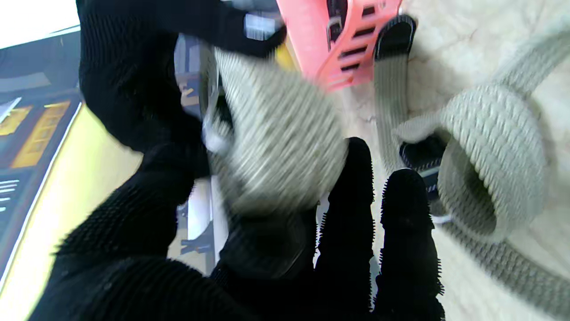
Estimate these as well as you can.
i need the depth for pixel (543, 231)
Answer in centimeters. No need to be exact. Maybe 14 cm.
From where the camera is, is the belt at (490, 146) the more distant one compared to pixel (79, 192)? No.
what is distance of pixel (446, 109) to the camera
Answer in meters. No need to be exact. Roughly 0.13 m from the viewpoint.
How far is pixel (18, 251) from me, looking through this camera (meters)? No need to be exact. It's roughly 0.43 m from the lens.
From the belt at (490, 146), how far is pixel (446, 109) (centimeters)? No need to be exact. I get 3 cm.
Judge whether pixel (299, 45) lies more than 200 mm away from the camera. Yes.
